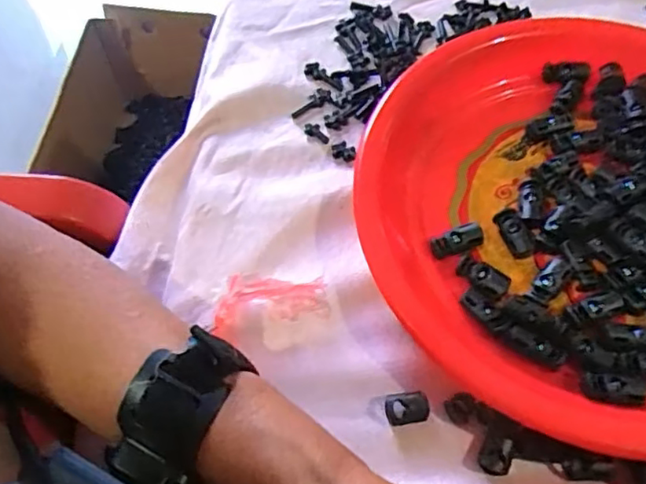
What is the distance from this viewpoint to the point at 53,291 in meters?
0.266

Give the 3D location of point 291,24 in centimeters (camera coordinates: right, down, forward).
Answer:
(-2.2, -14.7, 41.2)

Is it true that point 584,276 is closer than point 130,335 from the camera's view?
No

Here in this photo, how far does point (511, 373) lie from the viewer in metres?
0.277

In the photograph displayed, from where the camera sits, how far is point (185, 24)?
889 millimetres

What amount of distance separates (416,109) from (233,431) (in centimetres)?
21.2

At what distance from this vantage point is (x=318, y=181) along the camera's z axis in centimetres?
35.0

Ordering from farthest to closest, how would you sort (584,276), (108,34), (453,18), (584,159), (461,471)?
1. (108,34)
2. (453,18)
3. (584,159)
4. (584,276)
5. (461,471)

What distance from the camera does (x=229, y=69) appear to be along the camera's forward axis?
0.392 meters

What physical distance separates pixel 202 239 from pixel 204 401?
12.0cm

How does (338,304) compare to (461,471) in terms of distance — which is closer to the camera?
(461,471)

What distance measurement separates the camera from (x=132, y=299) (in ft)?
0.872

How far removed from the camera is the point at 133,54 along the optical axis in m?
0.950

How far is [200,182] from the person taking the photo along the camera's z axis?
0.353 metres

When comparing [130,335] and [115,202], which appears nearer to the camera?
[130,335]

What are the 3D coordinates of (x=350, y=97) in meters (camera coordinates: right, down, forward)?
(0.017, -0.089, 0.377)

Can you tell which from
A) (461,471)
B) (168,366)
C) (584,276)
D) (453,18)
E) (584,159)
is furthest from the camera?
(453,18)

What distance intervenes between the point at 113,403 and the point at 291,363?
90 mm

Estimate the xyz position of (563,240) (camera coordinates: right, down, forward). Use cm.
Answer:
(12.5, -0.1, 31.5)

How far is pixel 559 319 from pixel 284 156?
0.176 metres

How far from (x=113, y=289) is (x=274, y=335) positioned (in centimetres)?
8.4

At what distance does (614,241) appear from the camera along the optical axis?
1.017 feet

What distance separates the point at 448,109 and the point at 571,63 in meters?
0.086
